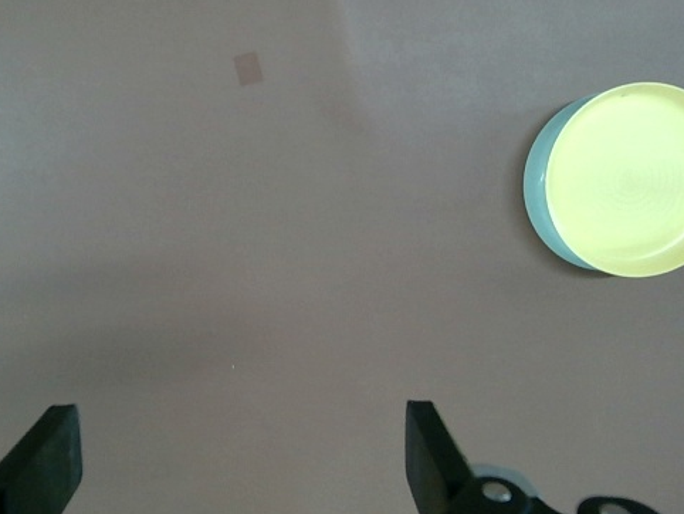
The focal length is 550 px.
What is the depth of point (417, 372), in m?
0.57
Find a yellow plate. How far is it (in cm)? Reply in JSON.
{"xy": [639, 159], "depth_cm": 54.0}
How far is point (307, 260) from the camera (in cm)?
56.2
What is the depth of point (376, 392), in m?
0.57
